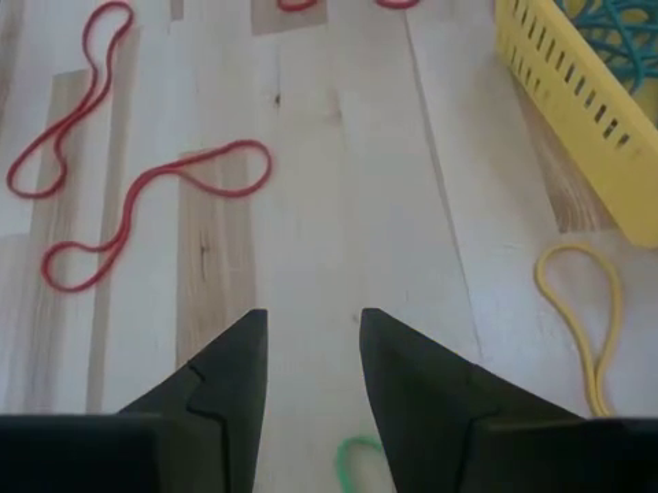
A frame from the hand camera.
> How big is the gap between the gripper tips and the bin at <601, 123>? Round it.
14 centimeters
